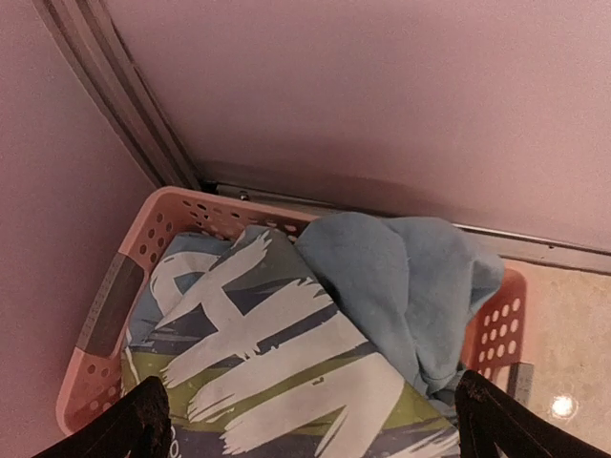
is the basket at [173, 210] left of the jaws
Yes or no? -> yes
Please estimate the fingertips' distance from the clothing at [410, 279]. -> 4.7 inches
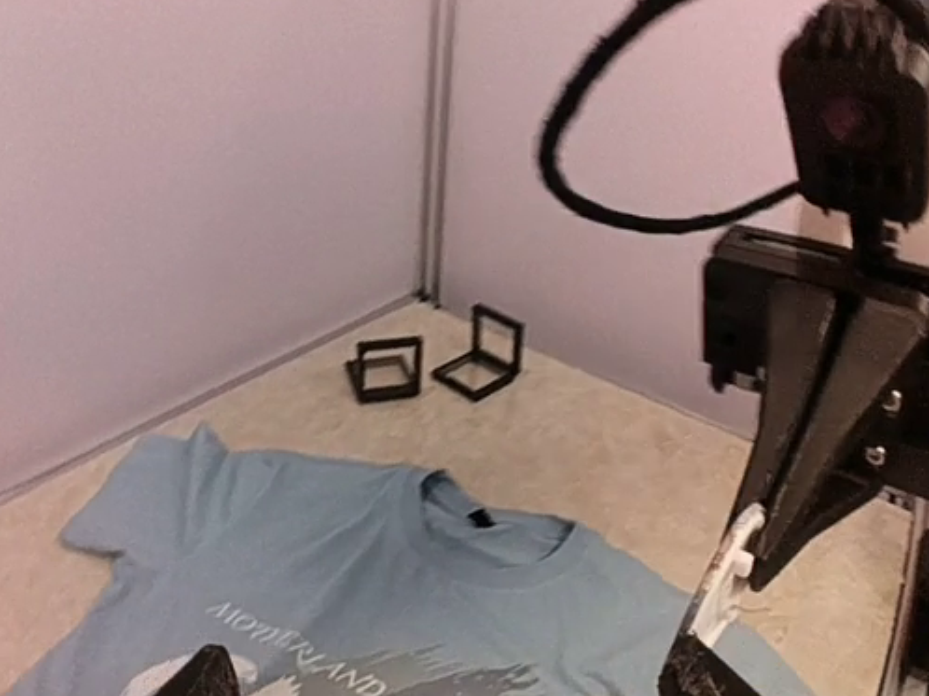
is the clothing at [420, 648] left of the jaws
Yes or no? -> yes
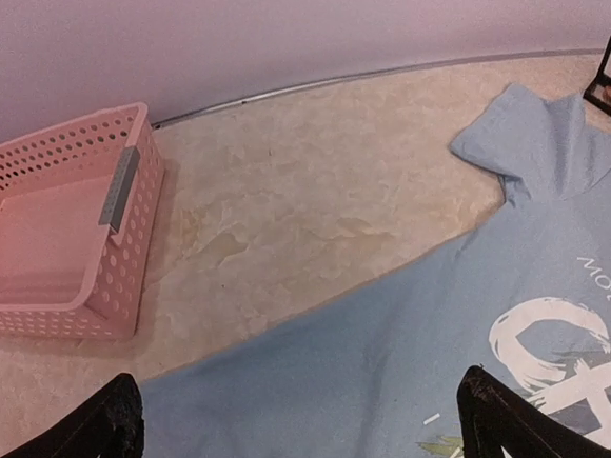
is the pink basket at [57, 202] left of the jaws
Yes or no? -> yes
